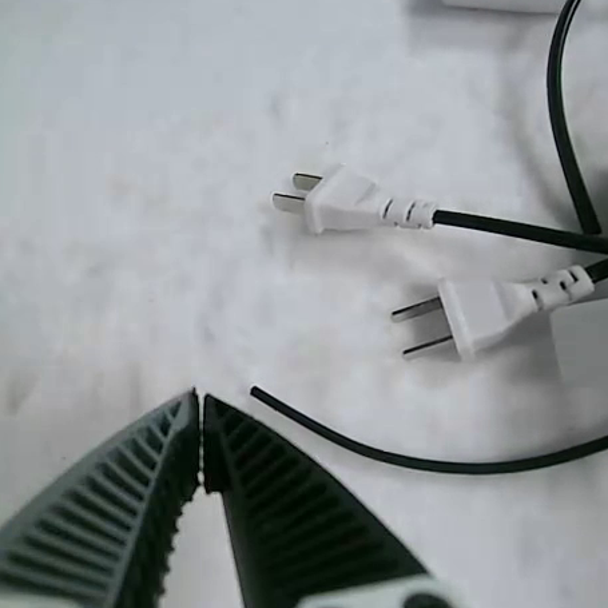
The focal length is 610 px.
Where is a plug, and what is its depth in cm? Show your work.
Position in the image: (342, 201)
Endpoints: (353, 172), (356, 229)
Size in pixels = sqrt((356 - 353)^2 + (229 - 172)^2) = 57 px
Real size: about 1.6 cm
Distance = focal length * real size / size in pixels = 610 * 1.6 / 57 = 17.1 cm
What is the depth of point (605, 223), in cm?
16.6
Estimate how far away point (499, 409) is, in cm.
15.7
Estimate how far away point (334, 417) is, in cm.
16.4
